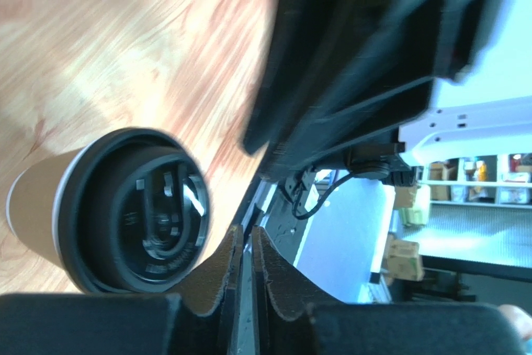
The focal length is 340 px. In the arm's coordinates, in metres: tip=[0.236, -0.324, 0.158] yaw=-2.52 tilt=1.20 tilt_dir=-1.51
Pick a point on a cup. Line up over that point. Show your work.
Cup: at (110, 212)
Where the gripper would land: (184, 229)
Offset right in the image ~ -0.043 m
Offset up in the image ~ 0.010 m
Image right, in the arm's axes = (cos(yaw), sin(yaw)) = (cos(-2.52), sin(-2.52)) = (-0.813, -0.582)
Image up, in the arm's axes = (-sin(yaw), cos(yaw)) = (0.582, -0.813)
Move = offset right * image right + offset up * image up = -0.043 * (-0.813, -0.582) + 0.010 * (0.582, -0.813) = (0.041, 0.017) m
Target = tip + move = (0.236, -0.324) + (0.041, 0.017) = (0.277, -0.307) m
Length of the move = sqrt(0.041**2 + 0.017**2) = 0.044 m
Lined up before moving (within 0.02 m)? 0.044 >= 0.02, so no
